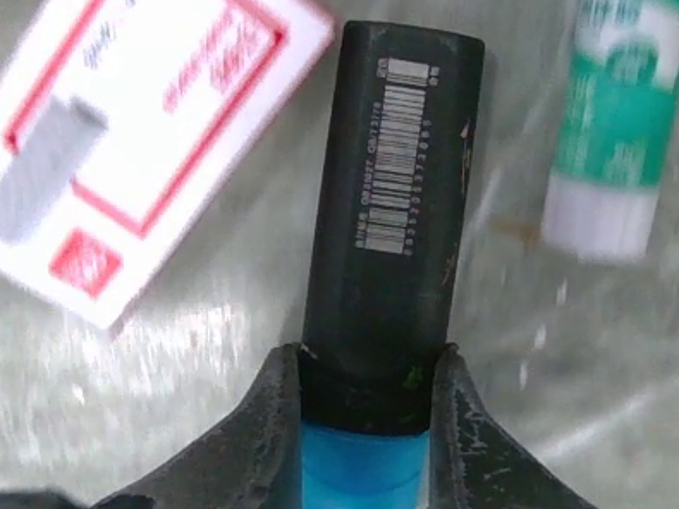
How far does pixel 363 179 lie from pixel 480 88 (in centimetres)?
3.0

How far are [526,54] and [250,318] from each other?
7.4cm

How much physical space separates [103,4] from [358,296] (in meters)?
0.06

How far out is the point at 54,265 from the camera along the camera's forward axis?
132 mm

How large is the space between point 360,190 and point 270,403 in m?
0.04

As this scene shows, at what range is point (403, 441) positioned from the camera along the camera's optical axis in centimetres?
9.5

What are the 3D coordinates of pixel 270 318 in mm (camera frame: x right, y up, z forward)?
(-13, -13, 150)

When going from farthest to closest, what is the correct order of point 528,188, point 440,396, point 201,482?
1. point 528,188
2. point 440,396
3. point 201,482

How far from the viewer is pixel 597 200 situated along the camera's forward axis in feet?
0.40

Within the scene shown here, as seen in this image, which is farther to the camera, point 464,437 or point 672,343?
point 672,343

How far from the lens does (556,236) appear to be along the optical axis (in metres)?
0.13

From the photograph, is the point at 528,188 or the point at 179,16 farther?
the point at 528,188

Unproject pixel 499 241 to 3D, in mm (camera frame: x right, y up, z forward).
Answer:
(32, 3, 144)

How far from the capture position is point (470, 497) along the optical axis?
0.248ft

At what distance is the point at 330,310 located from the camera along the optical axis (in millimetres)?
132

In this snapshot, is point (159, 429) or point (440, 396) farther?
point (159, 429)

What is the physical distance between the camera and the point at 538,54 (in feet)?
0.44

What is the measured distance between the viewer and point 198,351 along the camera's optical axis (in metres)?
0.15

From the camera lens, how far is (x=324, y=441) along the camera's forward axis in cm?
9.6

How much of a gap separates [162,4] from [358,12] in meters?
0.03

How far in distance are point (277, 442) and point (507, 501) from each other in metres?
0.03

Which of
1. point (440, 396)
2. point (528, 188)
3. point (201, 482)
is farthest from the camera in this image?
point (528, 188)

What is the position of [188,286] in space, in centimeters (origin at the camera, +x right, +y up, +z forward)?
(-2.9, -0.6, 14.9)
